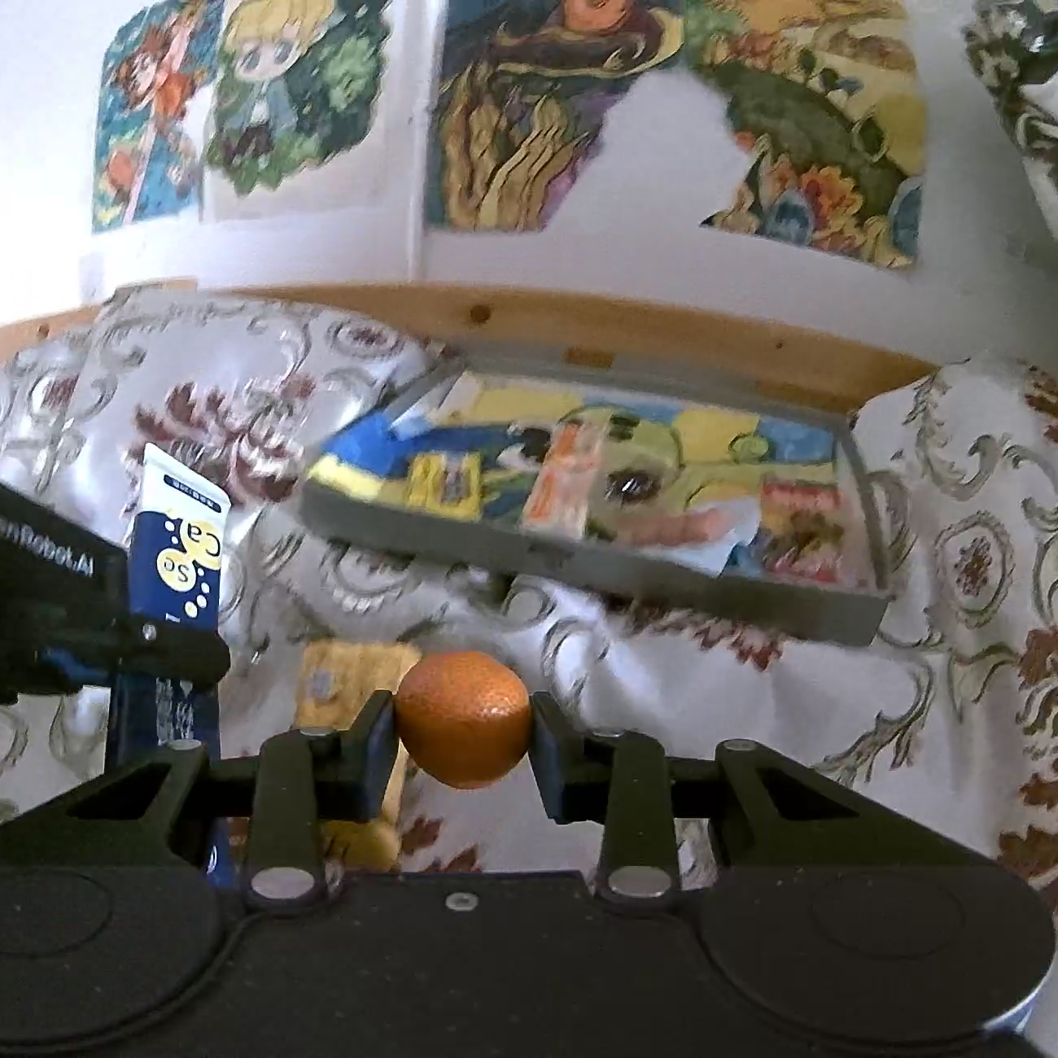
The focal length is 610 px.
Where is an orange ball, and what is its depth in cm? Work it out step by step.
Location: (462, 706)
Edges: (457, 652), (470, 788)
Size in the image = sqrt((470 - 457)^2 + (788 - 652)^2) = 137 px
Actual size: about 3.1 cm
Depth = focal length * actual size / size in the image = 610 * 3.1 / 137 = 13.8 cm
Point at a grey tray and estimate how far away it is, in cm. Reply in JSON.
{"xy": [846, 615], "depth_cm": 25.6}
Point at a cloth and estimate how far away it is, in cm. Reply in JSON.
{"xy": [968, 718], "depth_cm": 22.3}
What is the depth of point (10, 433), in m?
0.374
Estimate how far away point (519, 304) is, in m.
0.530
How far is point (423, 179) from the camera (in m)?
0.555
